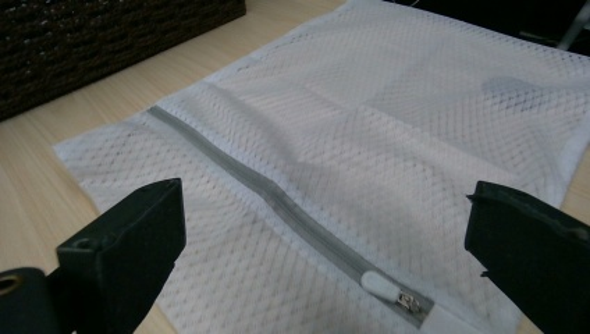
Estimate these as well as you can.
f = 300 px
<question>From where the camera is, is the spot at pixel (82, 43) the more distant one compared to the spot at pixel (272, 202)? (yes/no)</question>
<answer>yes</answer>
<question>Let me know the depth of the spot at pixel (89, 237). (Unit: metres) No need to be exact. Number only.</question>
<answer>0.06</answer>
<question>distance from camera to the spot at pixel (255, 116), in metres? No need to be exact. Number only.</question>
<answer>0.24</answer>
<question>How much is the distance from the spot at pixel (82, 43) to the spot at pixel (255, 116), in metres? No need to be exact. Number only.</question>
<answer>0.17</answer>
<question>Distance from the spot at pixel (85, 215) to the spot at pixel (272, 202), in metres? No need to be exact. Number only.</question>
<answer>0.12</answer>
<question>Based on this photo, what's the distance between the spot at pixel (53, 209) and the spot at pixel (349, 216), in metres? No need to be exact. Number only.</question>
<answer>0.19</answer>
